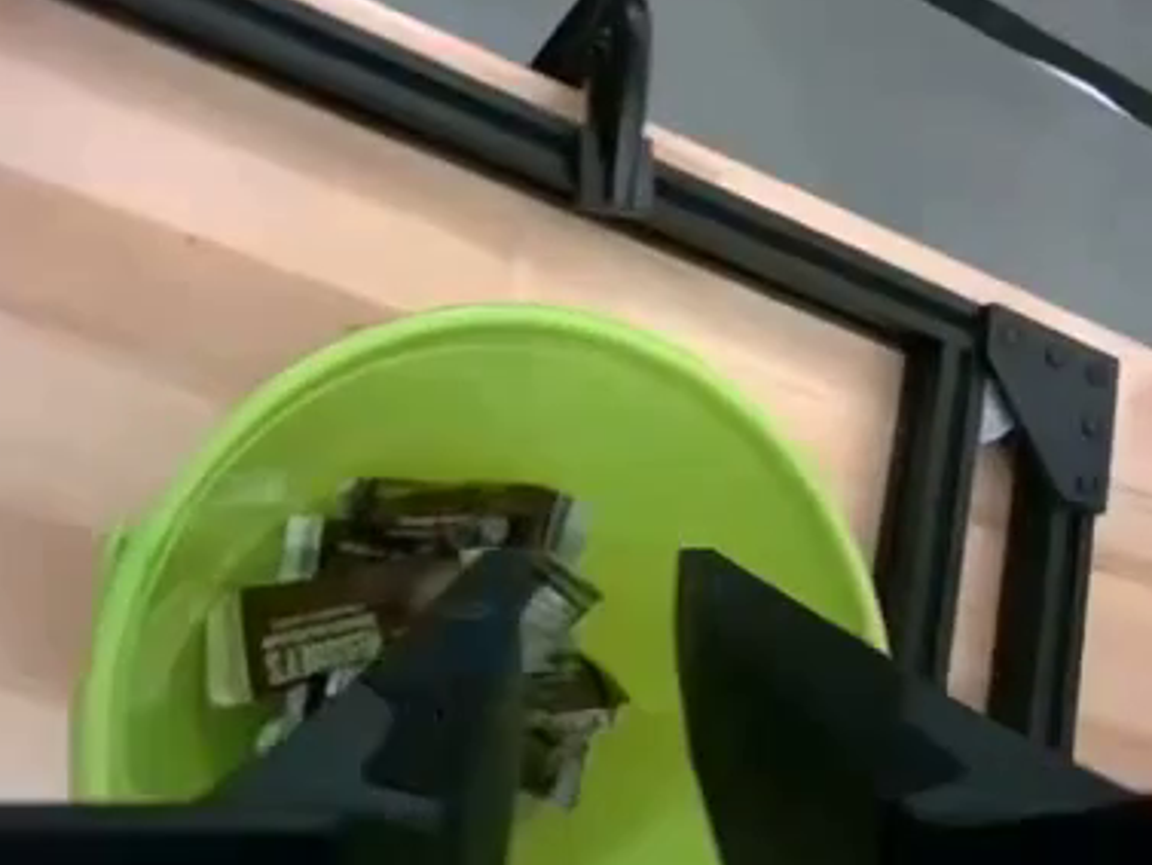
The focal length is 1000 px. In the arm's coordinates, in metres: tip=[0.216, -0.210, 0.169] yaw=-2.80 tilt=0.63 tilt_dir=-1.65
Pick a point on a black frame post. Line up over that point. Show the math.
Black frame post: at (600, 74)
Where the gripper would land: (377, 630)
Error right in the image ≈ 0.059 m
Error up in the image ≈ 0.169 m
Image right, in the arm's axes = (cos(yaw), sin(yaw)) = (cos(-2.80), sin(-2.80)) = (-0.942, -0.335)
Image up, in the arm's axes = (-sin(yaw), cos(yaw)) = (0.335, -0.942)
Move = error right × image right + error up × image up = 0.059 × (-0.942, -0.335) + 0.169 × (0.335, -0.942) = (0.001, -0.179) m
New position = tip + move = (0.216, -0.210) + (0.001, -0.179) = (0.217, -0.389) m
Length of the move = √(0.001² + (-0.179)²) = 0.179 m
Lined up before the move (within 0.02 m)? 0.179 ≥ 0.02, so no
